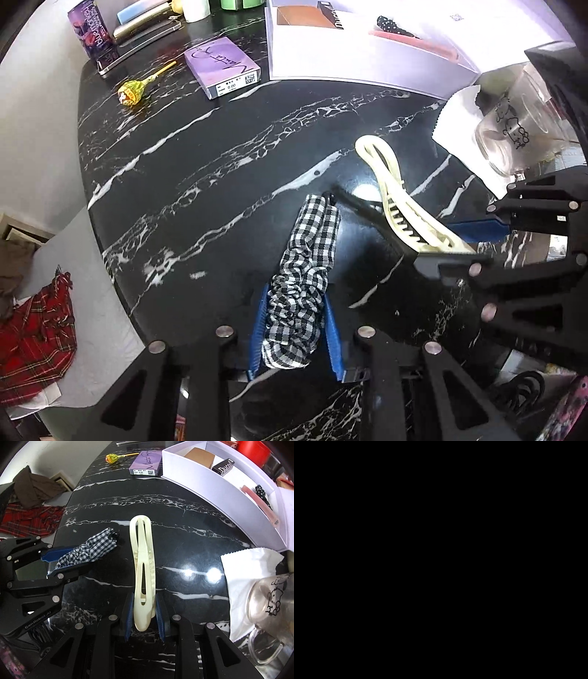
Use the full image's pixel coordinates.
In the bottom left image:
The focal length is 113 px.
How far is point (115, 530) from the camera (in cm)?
14.5
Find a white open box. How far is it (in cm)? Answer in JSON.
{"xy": [202, 481], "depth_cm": 10.4}
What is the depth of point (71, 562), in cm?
11.7
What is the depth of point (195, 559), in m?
0.127
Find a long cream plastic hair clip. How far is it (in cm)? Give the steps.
Location: (142, 558)
Edges: (135, 573), (155, 572)
Apparent size = √((155 - 135)² + (573 - 572)²) = 20 px
Actual size ≈ 2.1 cm
Distance = focal length × actual size / apparent size = 113 × 2.1 / 20 = 11.9 cm
